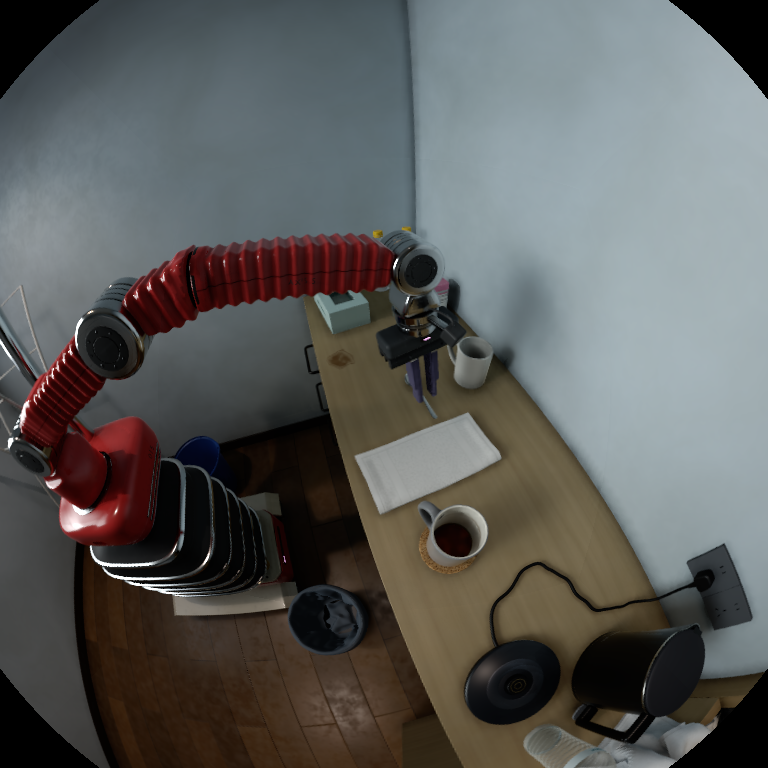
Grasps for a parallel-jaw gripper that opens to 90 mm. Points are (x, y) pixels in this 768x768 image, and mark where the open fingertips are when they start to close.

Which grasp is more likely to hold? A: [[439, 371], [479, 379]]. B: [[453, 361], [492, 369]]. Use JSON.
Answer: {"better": "B", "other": "misses"}

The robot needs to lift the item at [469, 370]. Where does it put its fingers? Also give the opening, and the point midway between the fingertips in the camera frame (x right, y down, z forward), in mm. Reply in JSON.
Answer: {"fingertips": [[453, 362], [492, 370]], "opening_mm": 88, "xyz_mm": [193, -38, 605]}

